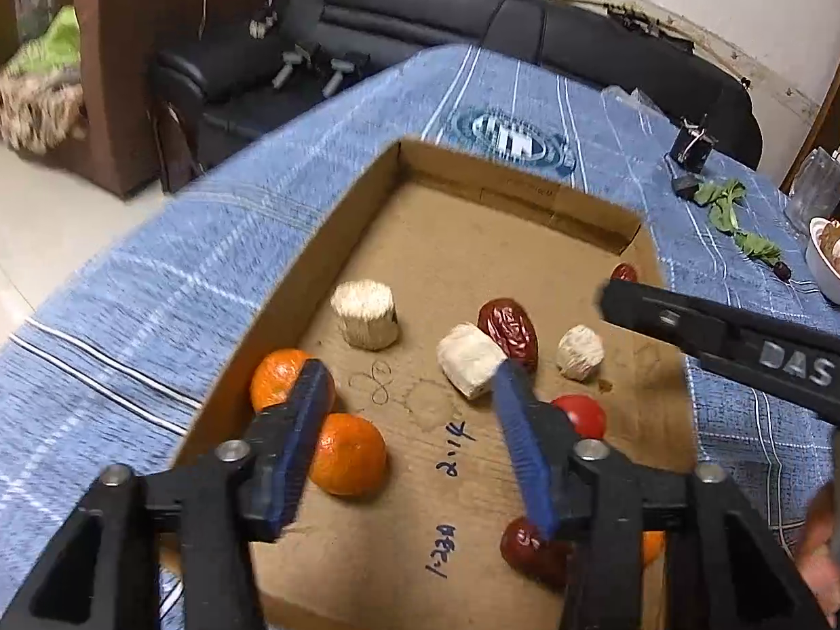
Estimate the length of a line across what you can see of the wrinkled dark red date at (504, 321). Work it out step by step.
Real size: about 3.9 cm
Opposite edges: (485, 302), (538, 355)
Size in pixels = sqrt((538 - 485)^2 + (355 - 302)^2) = 75 px
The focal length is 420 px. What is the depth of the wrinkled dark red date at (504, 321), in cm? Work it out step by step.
Depth = focal length * real size / size in pixels = 420 * 3.9 / 75 = 21.8 cm
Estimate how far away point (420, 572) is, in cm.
13.0
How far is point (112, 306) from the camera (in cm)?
18.1
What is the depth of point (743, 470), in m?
0.177
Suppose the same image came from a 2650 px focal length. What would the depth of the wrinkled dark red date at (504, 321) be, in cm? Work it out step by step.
Depth = focal length * real size / size in pixels = 2650 * 3.9 / 75 = 137.8 cm
